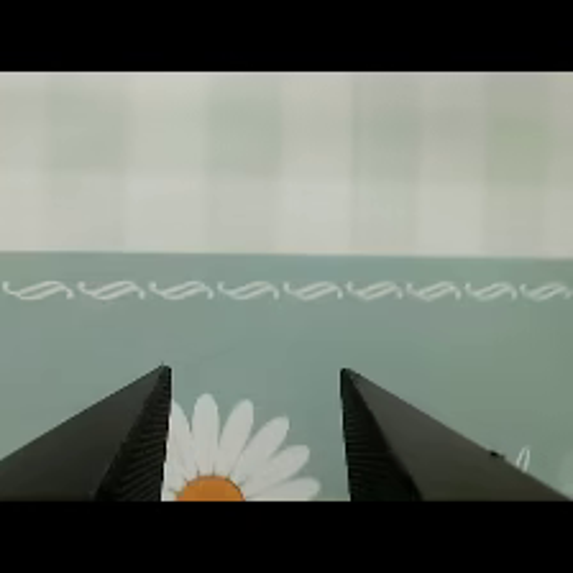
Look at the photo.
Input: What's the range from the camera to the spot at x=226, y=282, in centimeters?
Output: About 31.8 cm.
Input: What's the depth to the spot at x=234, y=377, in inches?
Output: It's about 12.6 in away.
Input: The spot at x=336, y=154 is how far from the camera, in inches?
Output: 12.9 in.
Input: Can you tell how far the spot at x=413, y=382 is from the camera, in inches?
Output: Somewhere near 13.4 in.
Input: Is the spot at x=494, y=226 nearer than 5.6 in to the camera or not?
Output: no
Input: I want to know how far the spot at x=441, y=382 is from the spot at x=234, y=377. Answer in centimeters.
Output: The distance is about 11.7 cm.
